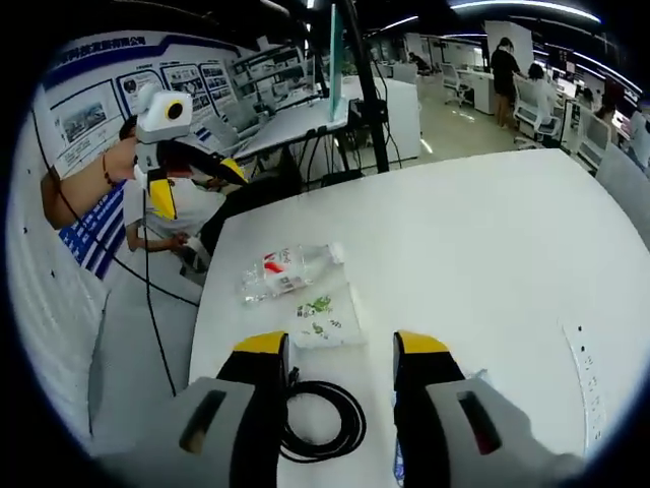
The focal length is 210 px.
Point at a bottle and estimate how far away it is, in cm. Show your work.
Position in the image: (291, 268)
Edges: (284, 248), (298, 288)
Apparent size = sqrt((298 - 284)^2 + (288 - 248)^2) = 42 px
Actual size ≈ 5.9 cm
Distance = focal length * actual size / apparent size = 210 * 5.9 / 42 = 29.5 cm
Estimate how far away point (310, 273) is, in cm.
29.1
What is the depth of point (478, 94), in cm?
257.7
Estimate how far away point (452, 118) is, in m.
2.676
